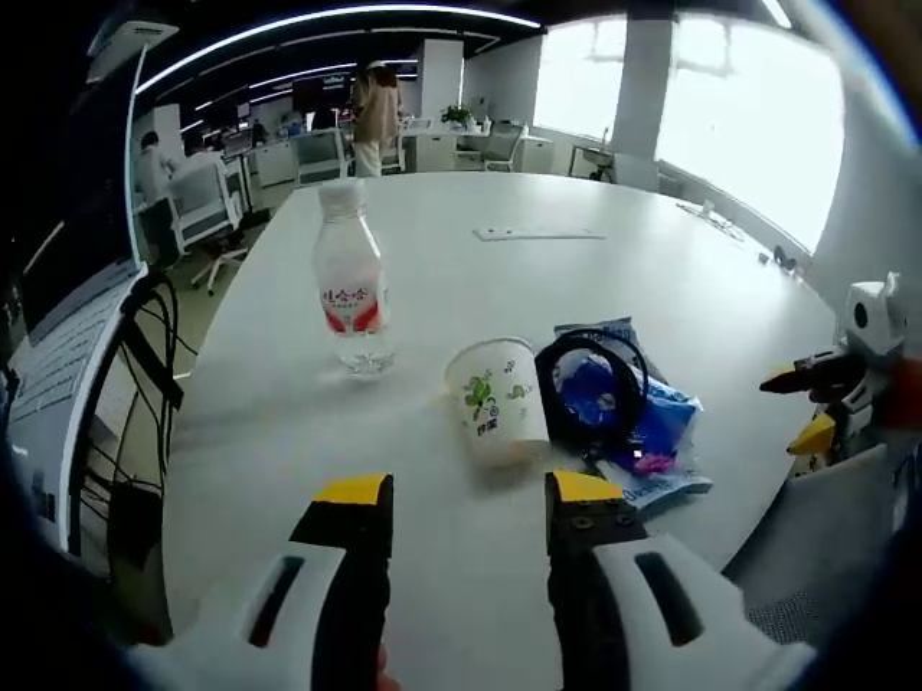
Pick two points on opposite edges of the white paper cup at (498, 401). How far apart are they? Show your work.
Physical size: about 6.2 cm
Edge pixels: (455, 409), (539, 395)
Size in the image = sqrt((539 - 455)^2 + (409 - 395)^2) = 85 px
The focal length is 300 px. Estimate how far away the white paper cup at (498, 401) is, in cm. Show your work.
Depth = focal length * physical size / size in the image = 300 * 6.2 / 85 = 21.9 cm
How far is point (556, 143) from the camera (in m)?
3.037
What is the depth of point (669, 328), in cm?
36.6
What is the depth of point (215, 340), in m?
0.290
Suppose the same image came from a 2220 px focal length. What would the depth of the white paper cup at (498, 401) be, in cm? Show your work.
Depth = focal length * physical size / size in the image = 2220 * 6.2 / 85 = 161.9 cm
